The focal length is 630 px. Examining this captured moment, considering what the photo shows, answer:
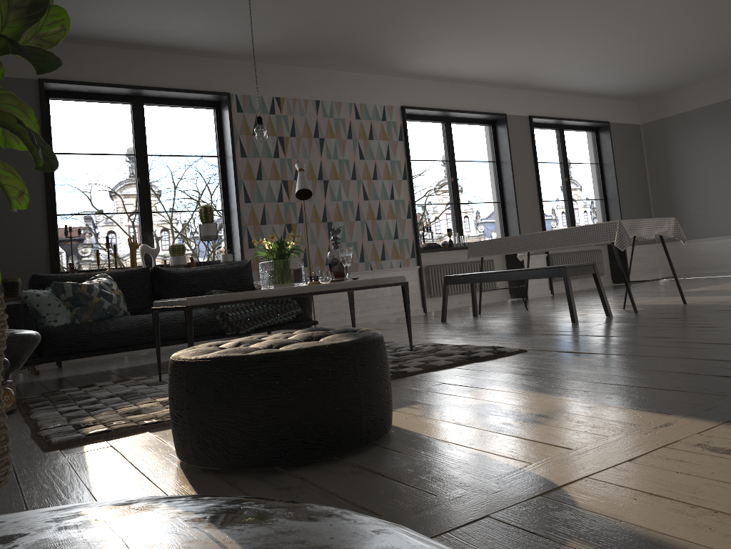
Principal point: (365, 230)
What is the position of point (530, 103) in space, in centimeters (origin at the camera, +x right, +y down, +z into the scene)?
(243, -188, 929)

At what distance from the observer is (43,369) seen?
552cm

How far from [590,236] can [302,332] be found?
153 inches

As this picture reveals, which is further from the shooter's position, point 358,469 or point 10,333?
point 10,333

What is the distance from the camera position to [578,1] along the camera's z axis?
6.21 m

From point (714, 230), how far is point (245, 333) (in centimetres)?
803

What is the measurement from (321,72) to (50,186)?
3.24 metres

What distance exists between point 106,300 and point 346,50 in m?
3.78

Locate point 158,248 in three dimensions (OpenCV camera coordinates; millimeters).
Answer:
(-2047, 169, 6257)

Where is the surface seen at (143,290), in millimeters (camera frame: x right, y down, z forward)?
(-1760, 470, 5015)

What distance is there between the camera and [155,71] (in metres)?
6.38

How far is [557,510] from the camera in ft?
4.30

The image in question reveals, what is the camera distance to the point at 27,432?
276 centimetres

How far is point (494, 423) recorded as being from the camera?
2.09 m

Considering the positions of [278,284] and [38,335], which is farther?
[278,284]

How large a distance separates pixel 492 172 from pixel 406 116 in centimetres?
175

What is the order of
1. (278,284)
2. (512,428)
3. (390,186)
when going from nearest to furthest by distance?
(512,428) → (278,284) → (390,186)

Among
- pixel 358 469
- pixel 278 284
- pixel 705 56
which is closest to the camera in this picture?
pixel 358 469

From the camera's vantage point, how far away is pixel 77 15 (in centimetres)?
542

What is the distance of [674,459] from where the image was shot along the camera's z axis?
1560 mm

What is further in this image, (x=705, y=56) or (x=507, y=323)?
(x=705, y=56)

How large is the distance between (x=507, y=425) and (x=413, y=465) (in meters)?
0.46

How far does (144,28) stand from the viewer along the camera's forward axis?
5.83m
